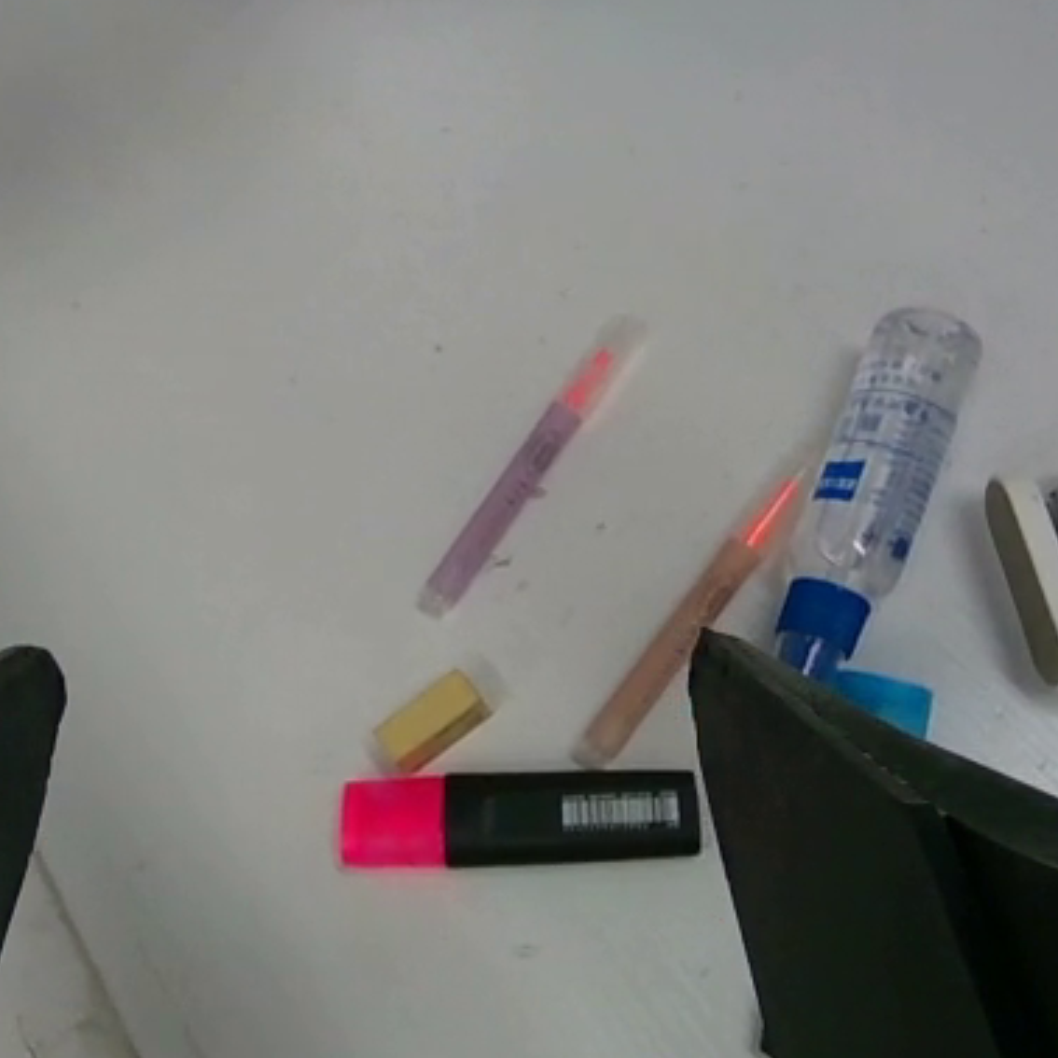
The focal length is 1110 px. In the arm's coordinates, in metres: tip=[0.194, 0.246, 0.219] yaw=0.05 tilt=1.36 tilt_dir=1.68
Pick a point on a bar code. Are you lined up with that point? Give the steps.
Bar code: pixel (633, 810)
Spot straight below the gripper: (578, 889)
Offset right in the picture ≈ 0.018 m
Offset up in the picture ≈ 0.018 m
Picture right, in the arm's axes = (cos(yaw), sin(yaw)) = (cos(0.05), sin(0.05)) = (0.999, 0.050)
Picture up, in the arm's axes = (-sin(yaw), cos(yaw)) = (-0.050, 0.999)
Move = offset right × picture right + offset up × picture up = 0.018 × (0.999, 0.050) + 0.018 × (-0.050, 0.999) = (0.017, 0.019) m
Target = tip + move = (0.194, 0.246) + (0.017, 0.019) = (0.211, 0.265) m
Distance to move = √(0.017² + 0.019²) = 0.025 m
Lined up (within 0.02 m)? 0.025 ≥ 0.02, so no
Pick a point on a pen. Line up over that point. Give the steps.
Pen: pixel (594, 373)
Spot straight below the gripper: (578, 889)
Offset right in the picture ≈ 0.019 m
Offset up in the picture ≈ 0.168 m
Picture right, in the arm's axes = (cos(yaw), sin(yaw)) = (cos(0.05), sin(0.05)) = (0.999, 0.050)
Picture up, in the arm's axes = (-sin(yaw), cos(yaw)) = (-0.050, 0.999)
Move = offset right × picture right + offset up × picture up = 0.019 × (0.999, 0.050) + 0.168 × (-0.050, 0.999) = (0.011, 0.169) m
Target = tip + move = (0.194, 0.246) + (0.011, 0.169) = (0.205, 0.415) m
Distance to move = √(0.011² + 0.169²) = 0.169 m
Lined up before moving (within 0.02 m)? 0.169 ≥ 0.02, so no
